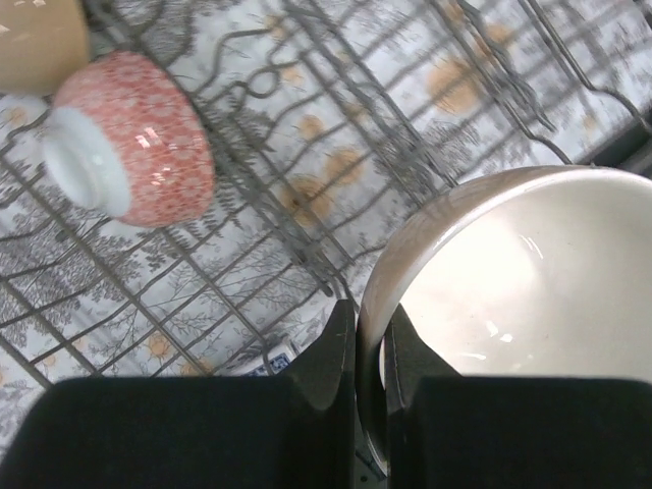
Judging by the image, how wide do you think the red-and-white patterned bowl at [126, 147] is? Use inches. 3.7in
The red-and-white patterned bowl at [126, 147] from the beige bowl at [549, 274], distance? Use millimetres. 232mm
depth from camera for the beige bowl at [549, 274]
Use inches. 6.9in
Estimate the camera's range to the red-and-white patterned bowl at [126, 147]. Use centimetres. 24.4cm
